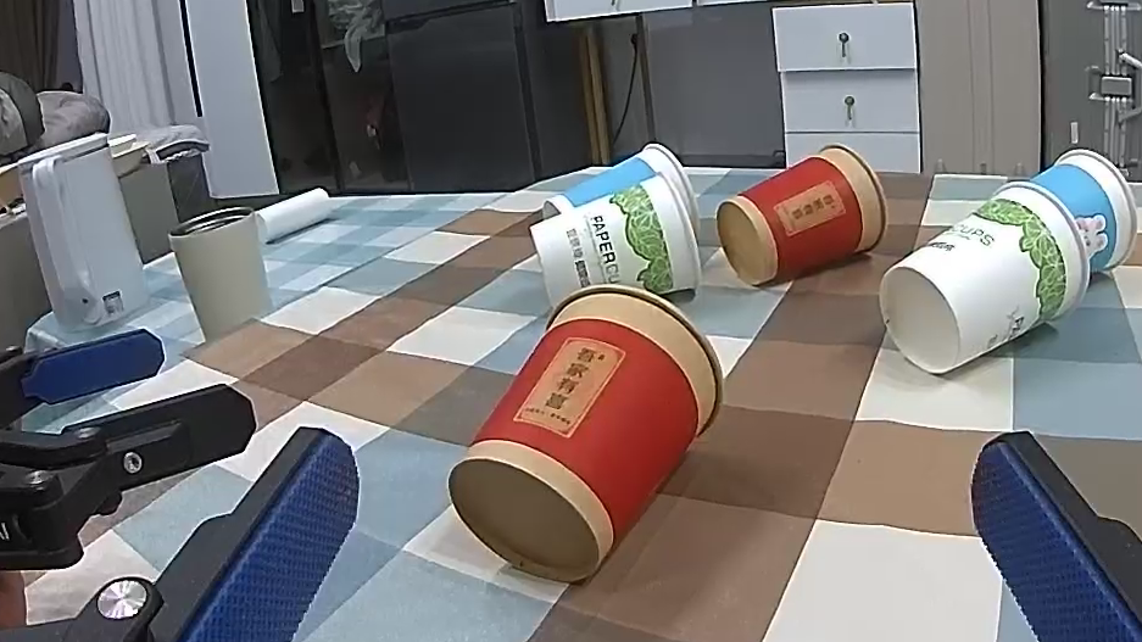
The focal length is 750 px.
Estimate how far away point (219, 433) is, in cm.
15.2
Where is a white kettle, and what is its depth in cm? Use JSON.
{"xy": [84, 241], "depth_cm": 72.7}
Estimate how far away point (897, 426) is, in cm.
29.5
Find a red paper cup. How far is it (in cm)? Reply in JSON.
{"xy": [815, 213], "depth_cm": 44.6}
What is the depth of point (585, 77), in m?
2.479
